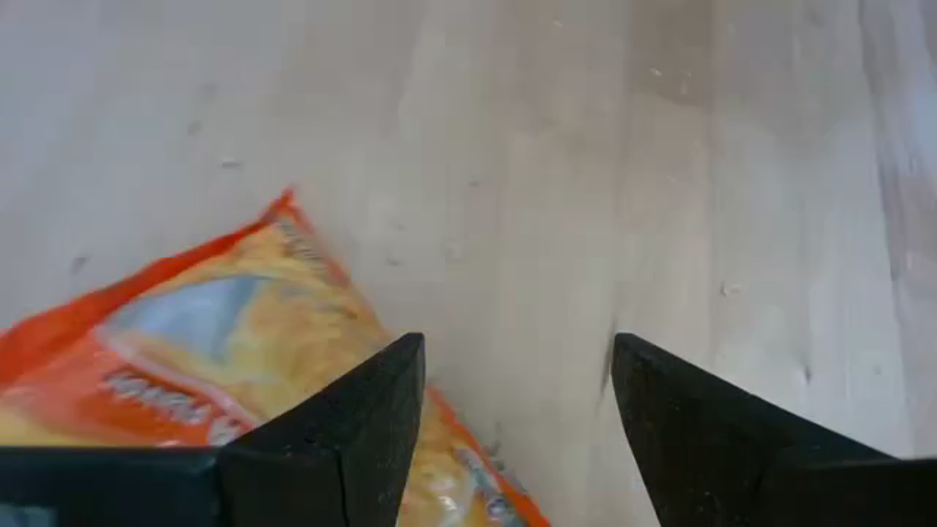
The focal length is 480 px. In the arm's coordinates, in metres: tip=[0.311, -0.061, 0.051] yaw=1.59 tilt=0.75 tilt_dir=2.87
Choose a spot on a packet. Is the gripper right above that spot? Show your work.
Packet: at (205, 352)
Where the gripper would land: (459, 383)
Offset right in the image ≈ -0.075 m
Offset up in the image ≈ 0.002 m
Image right, in the arm's axes = (cos(yaw), sin(yaw)) = (cos(1.59), sin(1.59)) = (-0.019, 1.000)
Image up, in the arm's axes = (-sin(yaw), cos(yaw)) = (-1.000, -0.019)
Move = offset right × image right + offset up × image up = -0.075 × (-0.019, 1.000) + 0.002 × (-1.000, -0.019) = (-0.001, -0.075) m
Target = tip + move = (0.311, -0.061) + (-0.001, -0.075) = (0.310, -0.136) m
Length of the move = √((-0.001)² + (-0.075)²) = 0.075 m
Lined up (within 0.02 m)? 0.075 ≥ 0.02, so no
